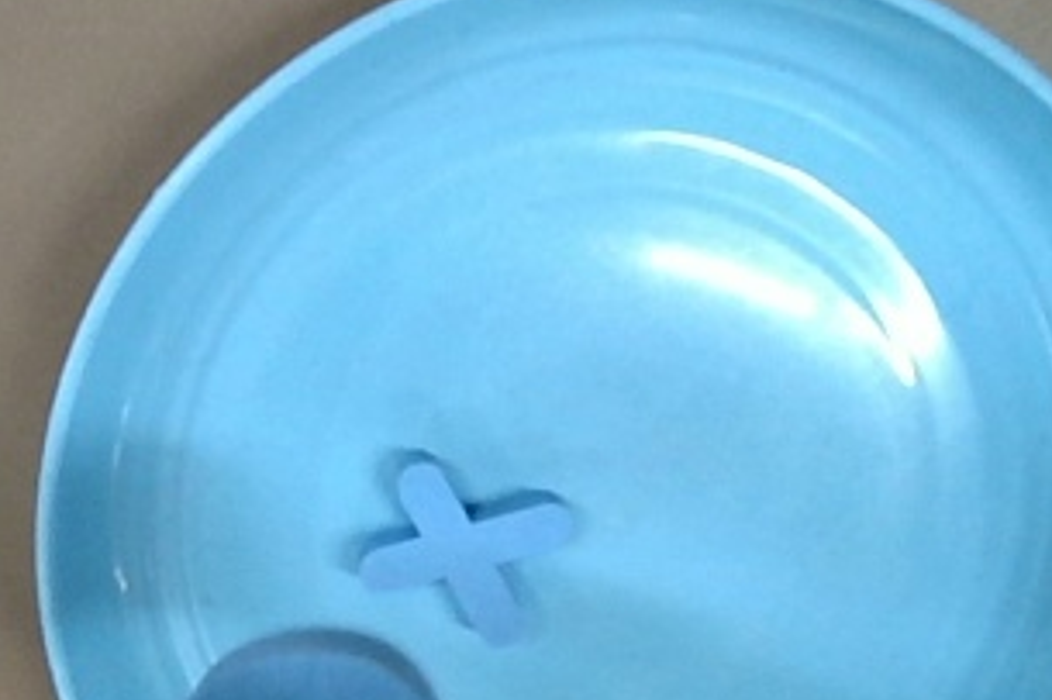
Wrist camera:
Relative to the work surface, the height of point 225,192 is 0.8 inches.
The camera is 9.1 inches above the work surface.
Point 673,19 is 0.6 inches above the work surface.
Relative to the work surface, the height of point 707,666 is 0.0 inches.
